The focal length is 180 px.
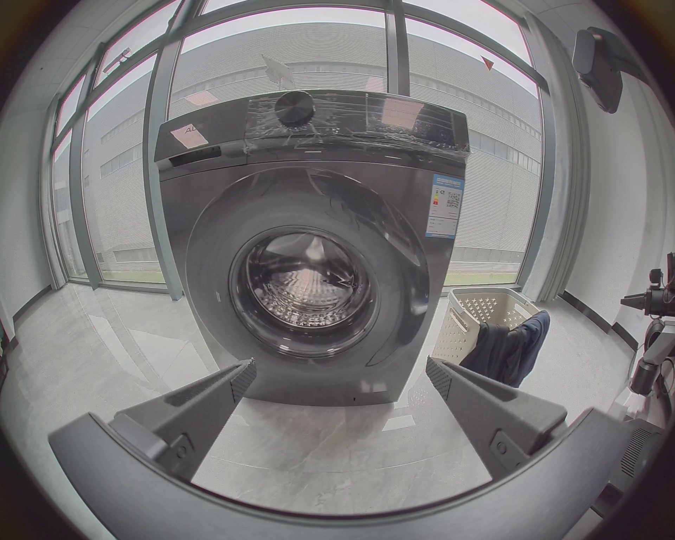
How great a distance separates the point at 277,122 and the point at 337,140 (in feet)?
0.31

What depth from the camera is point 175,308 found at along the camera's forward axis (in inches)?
38.50

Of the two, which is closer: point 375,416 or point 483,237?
point 375,416

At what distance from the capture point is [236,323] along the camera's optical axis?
383mm

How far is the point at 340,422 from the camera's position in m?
0.50

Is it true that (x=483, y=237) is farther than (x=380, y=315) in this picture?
Yes

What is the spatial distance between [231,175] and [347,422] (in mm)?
732

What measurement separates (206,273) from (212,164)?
20.5 centimetres

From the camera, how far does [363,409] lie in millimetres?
540

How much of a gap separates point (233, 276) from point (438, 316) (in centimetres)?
111.7

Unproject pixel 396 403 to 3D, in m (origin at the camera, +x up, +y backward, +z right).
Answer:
(-0.484, -0.551, 0.214)

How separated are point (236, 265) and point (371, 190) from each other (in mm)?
280

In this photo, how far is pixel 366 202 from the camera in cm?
28.0

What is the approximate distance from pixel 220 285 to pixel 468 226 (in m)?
1.45

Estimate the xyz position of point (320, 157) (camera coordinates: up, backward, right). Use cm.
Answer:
(16.9, -24.7, -2.4)

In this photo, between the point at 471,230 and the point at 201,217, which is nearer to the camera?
the point at 201,217

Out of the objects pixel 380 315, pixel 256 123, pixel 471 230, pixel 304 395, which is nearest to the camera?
pixel 256 123

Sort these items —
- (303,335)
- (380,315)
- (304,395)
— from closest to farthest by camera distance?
(380,315)
(303,335)
(304,395)

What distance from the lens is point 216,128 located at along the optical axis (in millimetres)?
215

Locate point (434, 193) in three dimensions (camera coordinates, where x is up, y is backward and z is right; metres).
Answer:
(0.129, -0.271, 0.164)

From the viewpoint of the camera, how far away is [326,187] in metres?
0.27

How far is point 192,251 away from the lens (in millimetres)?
296

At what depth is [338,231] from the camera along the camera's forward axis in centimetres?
30.4
